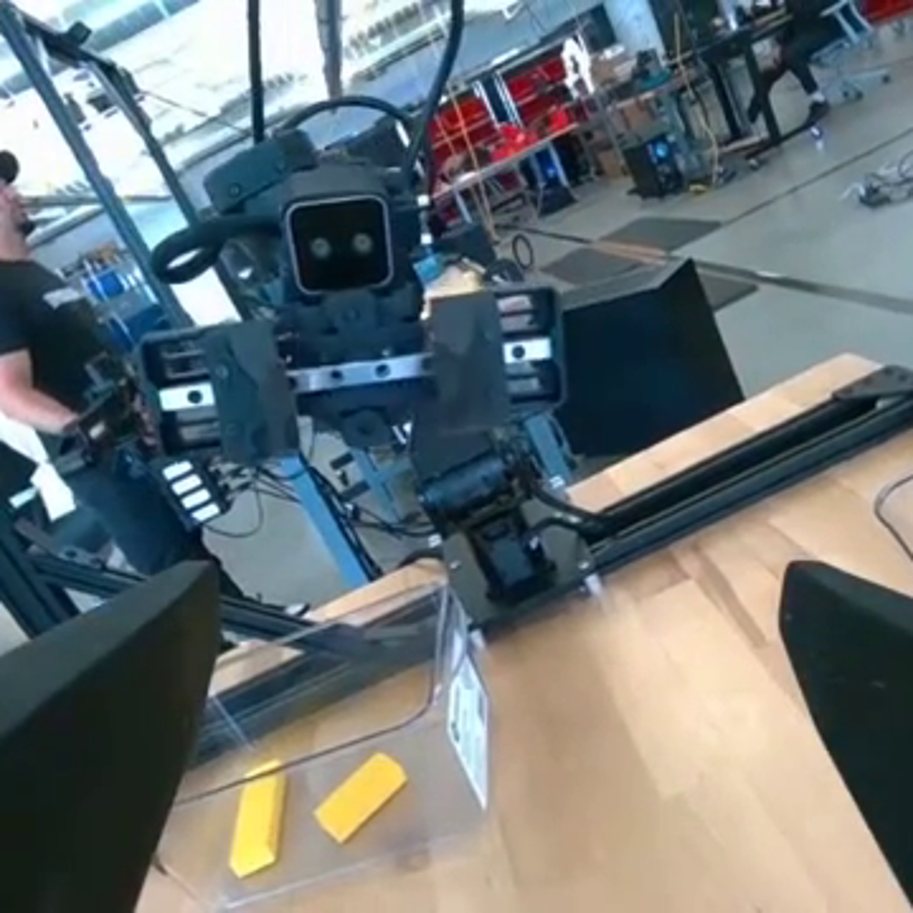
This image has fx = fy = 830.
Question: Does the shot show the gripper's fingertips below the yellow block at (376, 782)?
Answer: No.

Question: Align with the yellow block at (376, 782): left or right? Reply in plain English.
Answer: Left, that's it.

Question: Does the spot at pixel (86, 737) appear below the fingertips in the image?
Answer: Yes.

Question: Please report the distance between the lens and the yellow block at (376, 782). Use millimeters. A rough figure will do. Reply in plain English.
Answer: The camera is 479 mm from the yellow block at (376, 782).

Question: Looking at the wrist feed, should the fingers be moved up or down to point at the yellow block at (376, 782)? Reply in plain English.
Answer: Down, in the image.

